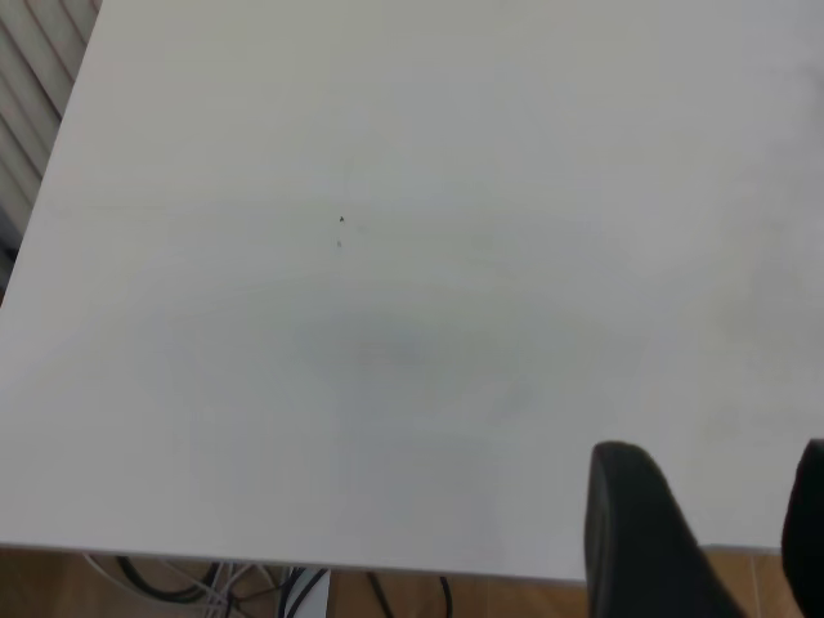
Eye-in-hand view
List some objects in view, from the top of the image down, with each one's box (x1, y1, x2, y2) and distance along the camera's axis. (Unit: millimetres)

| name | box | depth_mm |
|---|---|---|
| white radiator | [0, 0, 100, 248] | 759 |
| black cable | [116, 556, 219, 604] | 1177 |

